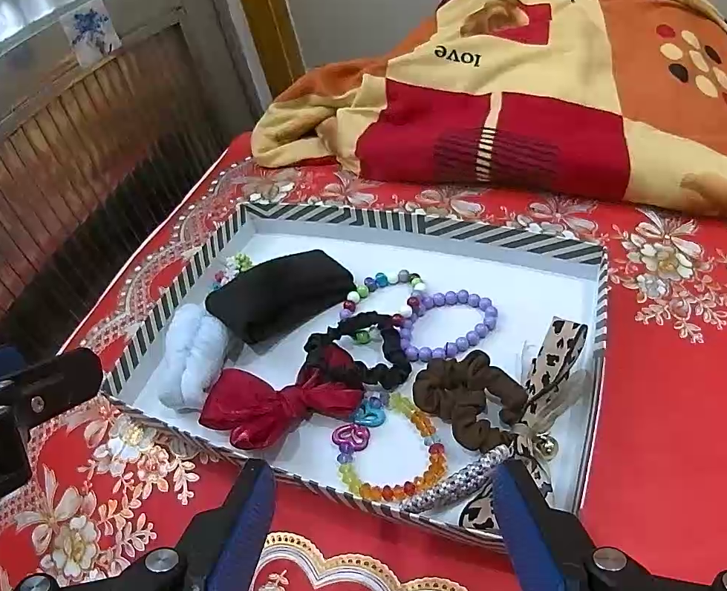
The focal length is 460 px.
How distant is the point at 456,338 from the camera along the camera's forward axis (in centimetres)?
31.5

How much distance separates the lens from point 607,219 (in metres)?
0.382

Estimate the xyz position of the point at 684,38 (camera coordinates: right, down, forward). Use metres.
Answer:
(0.410, -0.356, 0.422)

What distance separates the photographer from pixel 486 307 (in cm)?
32.4

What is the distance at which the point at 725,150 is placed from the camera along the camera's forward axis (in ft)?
1.143

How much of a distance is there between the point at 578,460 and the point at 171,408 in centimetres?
26.9

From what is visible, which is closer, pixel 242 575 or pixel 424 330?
pixel 242 575

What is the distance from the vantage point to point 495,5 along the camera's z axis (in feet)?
1.699

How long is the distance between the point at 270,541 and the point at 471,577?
118mm

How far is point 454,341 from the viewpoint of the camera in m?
0.314

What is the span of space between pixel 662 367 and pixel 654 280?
3.50 inches

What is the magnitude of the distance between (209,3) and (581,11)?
0.575 m

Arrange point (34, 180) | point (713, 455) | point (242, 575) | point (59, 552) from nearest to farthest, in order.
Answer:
1. point (242, 575)
2. point (713, 455)
3. point (59, 552)
4. point (34, 180)

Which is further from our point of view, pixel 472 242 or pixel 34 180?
pixel 34 180

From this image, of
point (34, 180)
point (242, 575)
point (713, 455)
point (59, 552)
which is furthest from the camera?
point (34, 180)

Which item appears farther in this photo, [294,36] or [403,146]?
[294,36]

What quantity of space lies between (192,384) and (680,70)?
0.599 m

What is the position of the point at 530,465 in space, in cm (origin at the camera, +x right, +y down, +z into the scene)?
(8.7, 8.7, 21.5)

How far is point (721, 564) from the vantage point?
0.168 m

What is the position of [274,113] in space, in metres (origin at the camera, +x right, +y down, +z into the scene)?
(-0.113, -0.234, 0.546)

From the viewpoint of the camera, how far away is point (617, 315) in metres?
0.306

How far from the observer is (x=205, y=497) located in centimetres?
26.5

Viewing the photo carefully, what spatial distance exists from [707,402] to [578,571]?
263 mm
